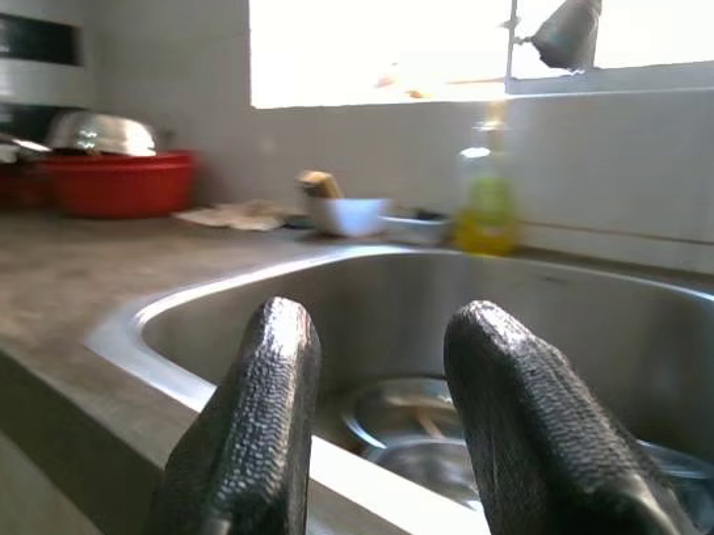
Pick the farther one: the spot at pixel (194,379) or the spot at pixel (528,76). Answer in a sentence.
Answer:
Of the spot at pixel (194,379) and the spot at pixel (528,76), the more distant from the viewpoint is the spot at pixel (528,76).
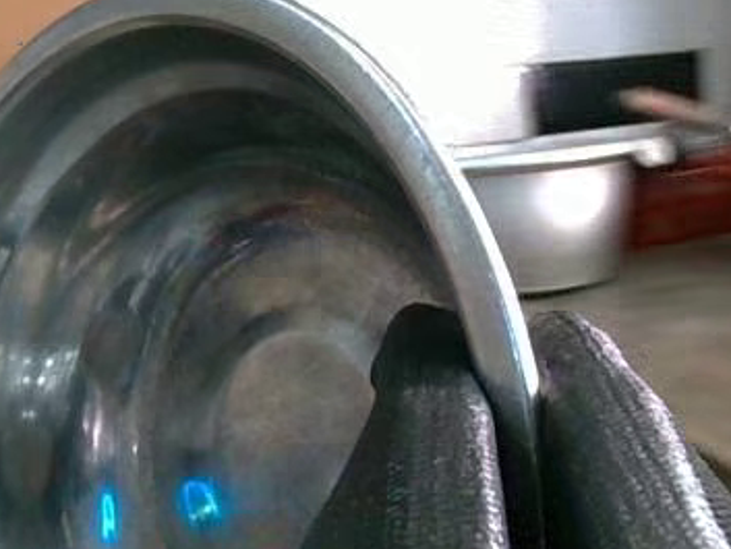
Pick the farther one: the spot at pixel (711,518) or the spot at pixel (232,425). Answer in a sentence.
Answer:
Of the spot at pixel (711,518) and the spot at pixel (232,425), the more distant from the viewpoint is the spot at pixel (232,425).
